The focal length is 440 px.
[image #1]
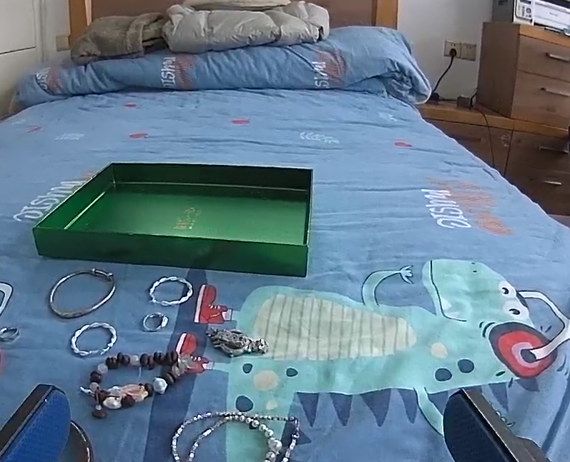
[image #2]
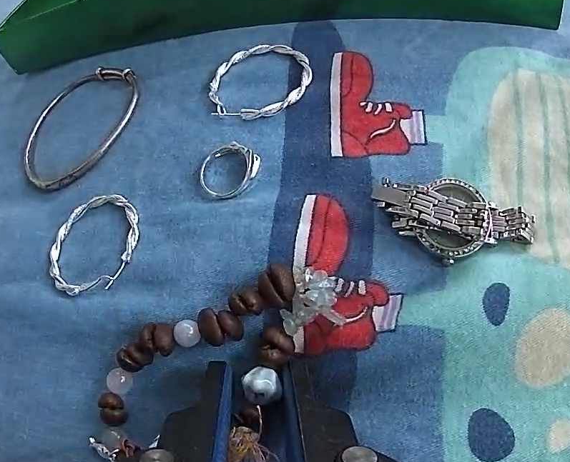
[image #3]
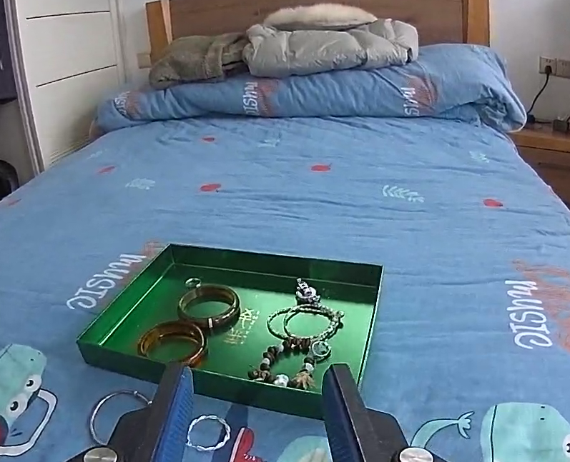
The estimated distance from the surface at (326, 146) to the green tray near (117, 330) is 79.0 centimetres.
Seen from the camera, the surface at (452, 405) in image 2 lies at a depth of 9.4 centimetres.
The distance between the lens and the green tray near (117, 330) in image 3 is 49.3 centimetres.
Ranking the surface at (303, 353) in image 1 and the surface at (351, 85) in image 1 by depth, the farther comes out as the surface at (351, 85) in image 1.
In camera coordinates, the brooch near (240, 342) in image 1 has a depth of 33.9 centimetres.
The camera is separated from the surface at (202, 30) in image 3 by 190.6 centimetres.
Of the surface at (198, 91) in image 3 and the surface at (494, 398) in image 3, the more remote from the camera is the surface at (198, 91) in image 3.
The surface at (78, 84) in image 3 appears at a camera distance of 180.2 centimetres.
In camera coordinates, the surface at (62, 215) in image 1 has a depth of 48.5 centimetres.
